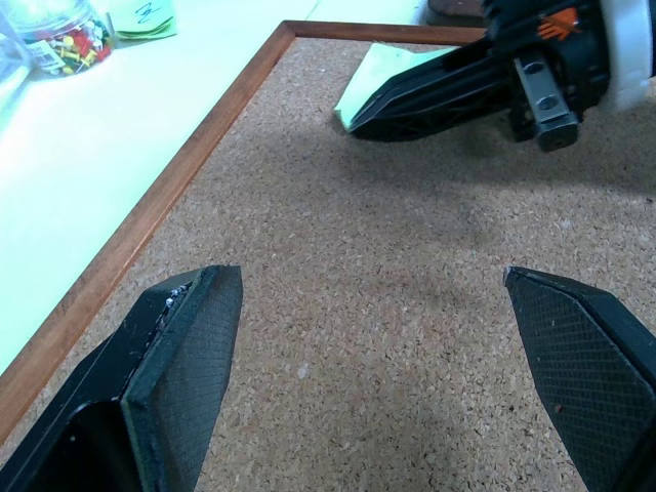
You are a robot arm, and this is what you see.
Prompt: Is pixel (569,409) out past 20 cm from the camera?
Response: no

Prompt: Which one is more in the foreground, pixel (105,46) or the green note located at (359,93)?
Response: green note located at (359,93)

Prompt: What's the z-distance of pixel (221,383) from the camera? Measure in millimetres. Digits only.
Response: 86

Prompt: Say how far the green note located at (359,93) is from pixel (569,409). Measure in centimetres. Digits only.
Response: 19.6

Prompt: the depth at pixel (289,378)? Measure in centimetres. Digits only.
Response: 14.0

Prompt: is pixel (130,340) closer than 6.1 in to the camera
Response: yes

